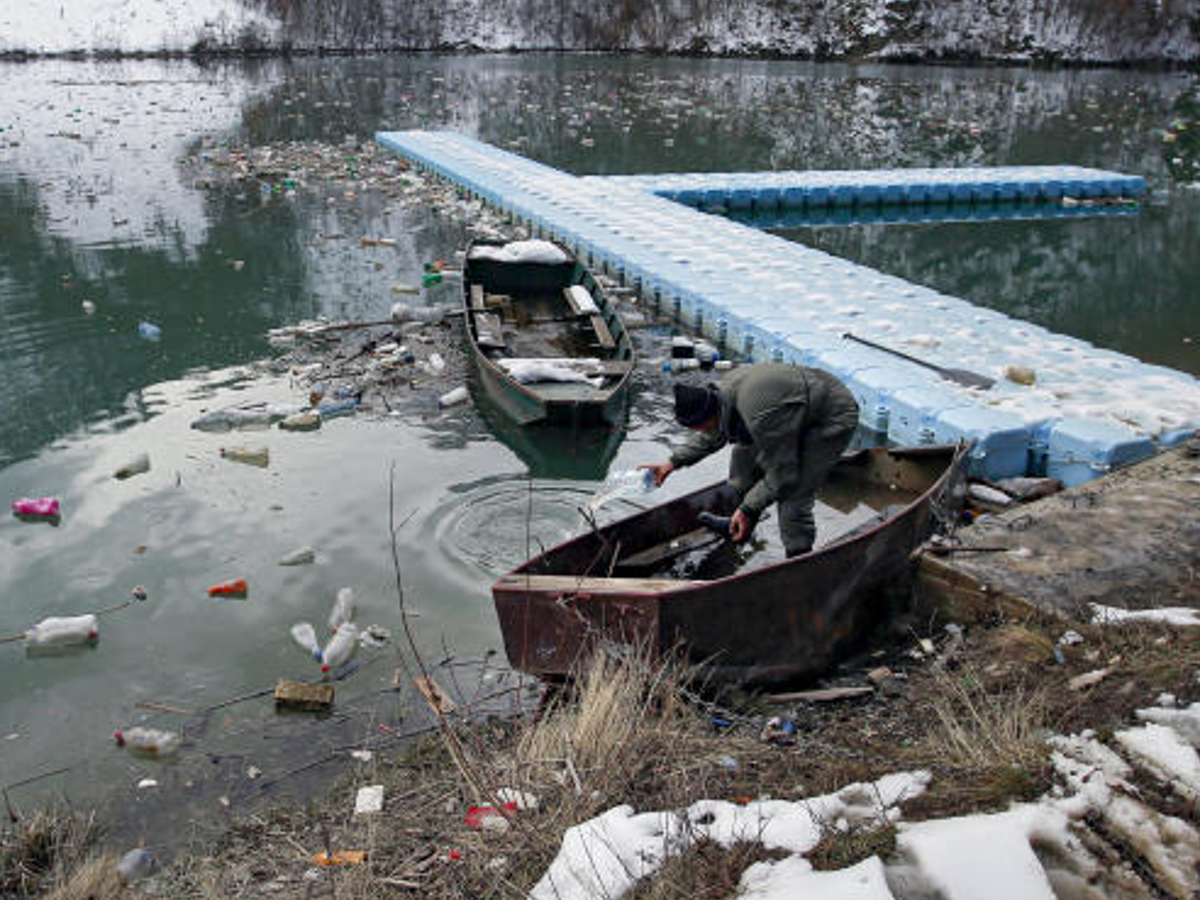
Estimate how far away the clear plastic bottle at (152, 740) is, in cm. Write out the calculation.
Opposite edges: (112, 736), (182, 747)
Real span ≈ 37.3 cm
Span in the image = √((182 − 112)² + (747 − 736)²) = 71 px
Focal length ≈ 1020 px
Depth = focal length × real span ÷ span in the image = 1020 × 37.3 ÷ 71 = 535.9 cm
